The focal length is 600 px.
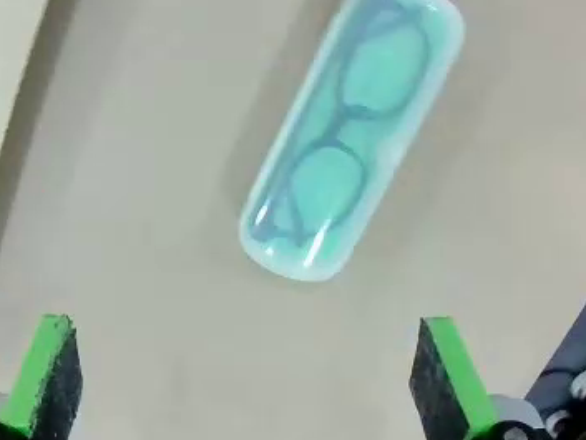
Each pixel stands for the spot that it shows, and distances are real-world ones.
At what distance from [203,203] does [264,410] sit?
0.499 ft

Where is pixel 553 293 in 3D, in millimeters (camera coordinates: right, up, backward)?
(166, -48, -359)

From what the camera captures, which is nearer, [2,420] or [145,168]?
[2,420]

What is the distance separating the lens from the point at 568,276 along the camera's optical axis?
35.5 centimetres

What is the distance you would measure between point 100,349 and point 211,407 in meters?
0.082

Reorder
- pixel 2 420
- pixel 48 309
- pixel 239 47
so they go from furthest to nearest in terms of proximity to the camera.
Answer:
pixel 48 309 > pixel 239 47 > pixel 2 420

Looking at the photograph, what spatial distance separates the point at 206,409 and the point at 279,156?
0.185m

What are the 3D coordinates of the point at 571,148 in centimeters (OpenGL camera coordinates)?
(16.1, 3.9, -31.9)

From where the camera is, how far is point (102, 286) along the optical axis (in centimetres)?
34.2

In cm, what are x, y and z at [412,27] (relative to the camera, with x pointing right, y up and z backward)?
(5.8, 9.2, -27.5)

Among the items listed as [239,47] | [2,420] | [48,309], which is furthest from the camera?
[48,309]

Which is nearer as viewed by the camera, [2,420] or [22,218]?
[2,420]

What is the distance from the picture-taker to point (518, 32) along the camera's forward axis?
0.290 meters

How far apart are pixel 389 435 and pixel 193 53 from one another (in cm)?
28.5

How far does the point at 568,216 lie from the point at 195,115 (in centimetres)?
22.5

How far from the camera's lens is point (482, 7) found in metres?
0.285

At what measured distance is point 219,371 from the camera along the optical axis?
0.370 metres

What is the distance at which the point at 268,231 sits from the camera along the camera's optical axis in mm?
310

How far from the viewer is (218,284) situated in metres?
0.344

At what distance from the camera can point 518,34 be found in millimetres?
290

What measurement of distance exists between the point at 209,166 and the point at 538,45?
0.188 m

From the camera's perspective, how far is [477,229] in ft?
1.105

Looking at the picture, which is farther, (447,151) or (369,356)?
(369,356)
